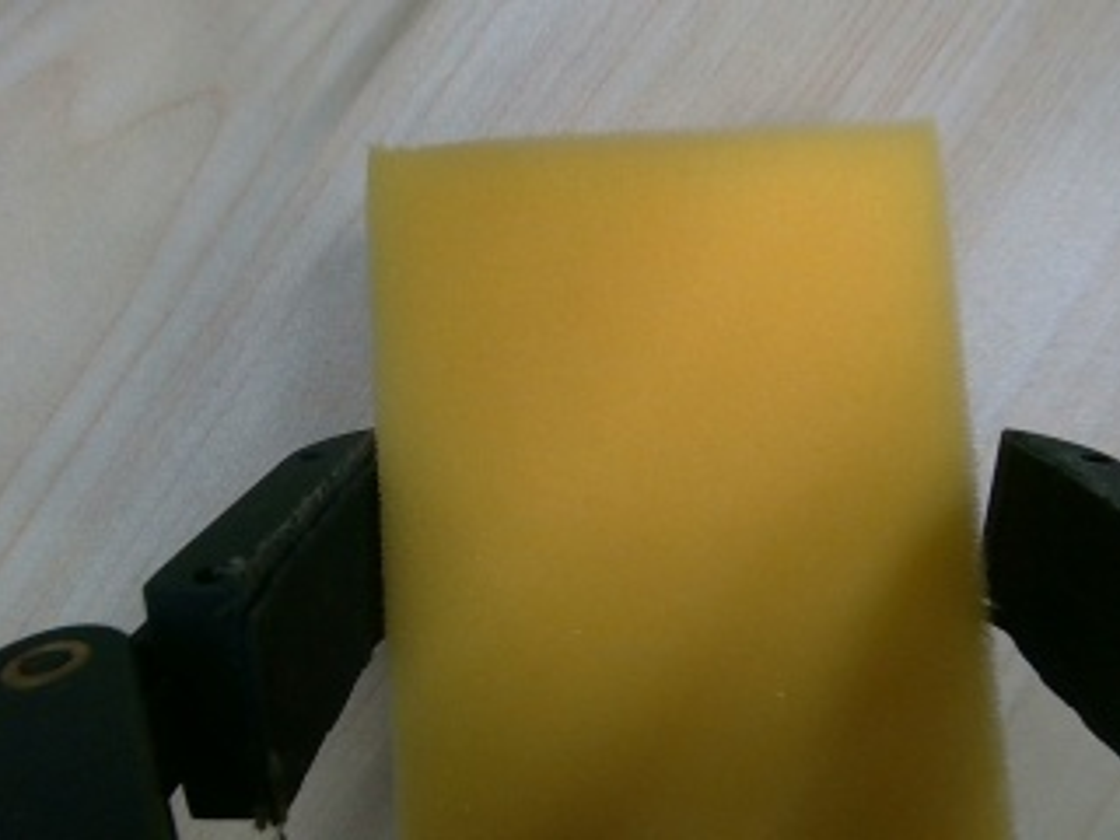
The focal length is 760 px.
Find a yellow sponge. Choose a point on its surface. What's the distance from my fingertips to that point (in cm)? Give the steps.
Where the fingertips would meet: pixel (688, 470), depth ≈ 11.4 cm
Yellow sponge: pixel (687, 617), depth ≈ 8.0 cm
Forward = object depth - fingertip depth = 8.0 - 11.4 = -3.4 cm
Right of the fingertips ≈ -0.3 cm
Down from the fingertips ≈ 1.3 cm
Total distance = sqrt(forward^2 + right^2 + down^2) = sqrt((-3.4)^2 + (-0.3)^2 + 1.3^2) = 3.7 cm
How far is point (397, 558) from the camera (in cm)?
8.3
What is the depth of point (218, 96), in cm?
11.7
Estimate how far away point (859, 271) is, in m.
0.096
